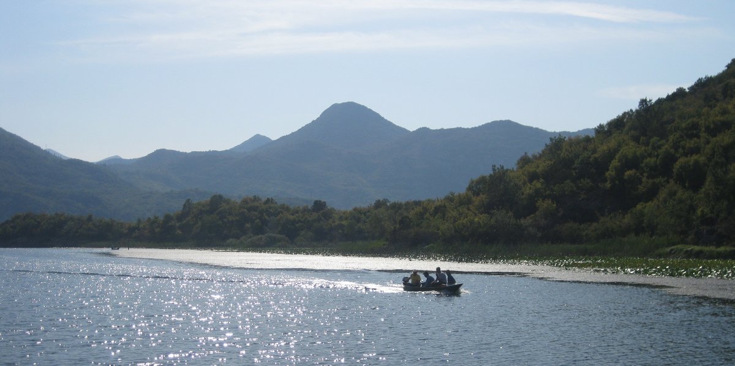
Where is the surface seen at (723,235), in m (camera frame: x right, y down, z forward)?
(33.97, 5.06, 70.19)

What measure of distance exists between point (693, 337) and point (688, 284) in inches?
862

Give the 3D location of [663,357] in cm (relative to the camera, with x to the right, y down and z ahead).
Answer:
(1184, 701, 2944)

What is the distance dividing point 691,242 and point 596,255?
9.73 meters

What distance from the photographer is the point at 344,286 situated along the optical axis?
196 ft

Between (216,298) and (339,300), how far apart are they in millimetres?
9285

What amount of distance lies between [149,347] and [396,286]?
30.2 m

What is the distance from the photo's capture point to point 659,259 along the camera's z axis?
6825 cm

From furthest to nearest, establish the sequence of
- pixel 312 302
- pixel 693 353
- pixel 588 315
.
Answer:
1. pixel 312 302
2. pixel 588 315
3. pixel 693 353

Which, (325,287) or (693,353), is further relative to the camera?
(325,287)

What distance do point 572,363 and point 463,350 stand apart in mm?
4749

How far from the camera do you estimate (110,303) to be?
48.9 metres

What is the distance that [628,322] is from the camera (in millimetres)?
38219

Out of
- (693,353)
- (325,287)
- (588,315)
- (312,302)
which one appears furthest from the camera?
(325,287)

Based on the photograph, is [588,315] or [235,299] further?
[235,299]

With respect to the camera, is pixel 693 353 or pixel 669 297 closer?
pixel 693 353

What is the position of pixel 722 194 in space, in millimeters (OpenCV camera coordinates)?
(35812, 1143, 74125)

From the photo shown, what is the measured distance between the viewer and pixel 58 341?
33.3m

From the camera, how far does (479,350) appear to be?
102ft

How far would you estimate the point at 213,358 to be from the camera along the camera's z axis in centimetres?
2955

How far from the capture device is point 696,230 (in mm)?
73375

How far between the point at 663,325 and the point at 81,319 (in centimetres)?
3077

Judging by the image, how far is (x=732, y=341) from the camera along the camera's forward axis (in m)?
31.8
